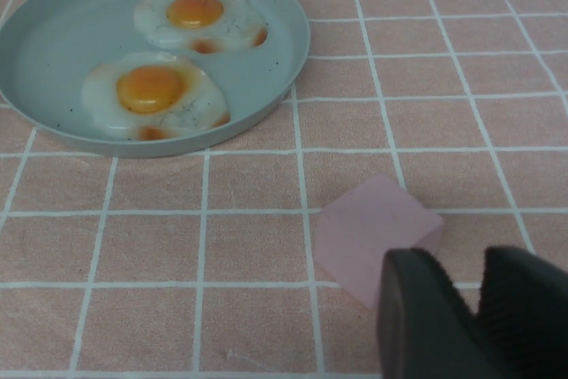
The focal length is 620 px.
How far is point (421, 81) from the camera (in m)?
0.35
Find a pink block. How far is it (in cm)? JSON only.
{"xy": [375, 220], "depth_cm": 24.0}
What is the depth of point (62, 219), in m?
0.29
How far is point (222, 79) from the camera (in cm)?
36.3
